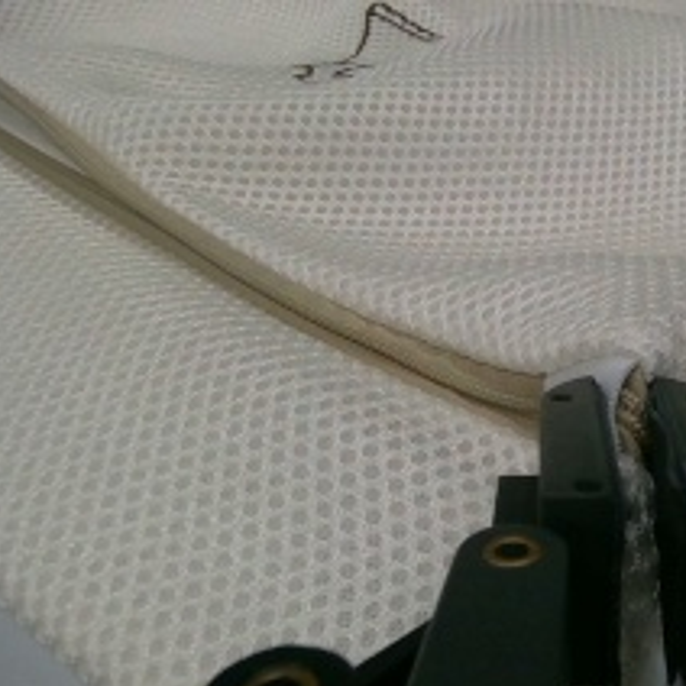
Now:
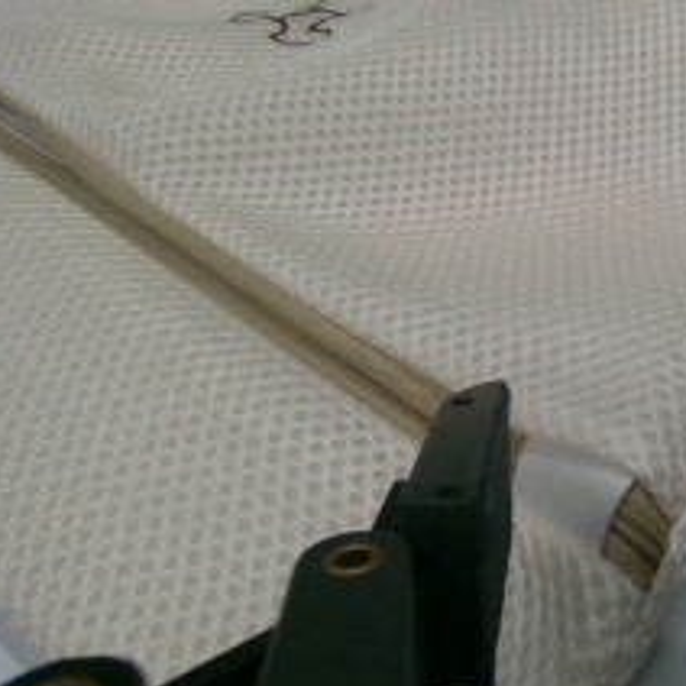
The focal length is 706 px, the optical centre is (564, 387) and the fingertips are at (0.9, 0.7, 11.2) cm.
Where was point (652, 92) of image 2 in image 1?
[668, 132]
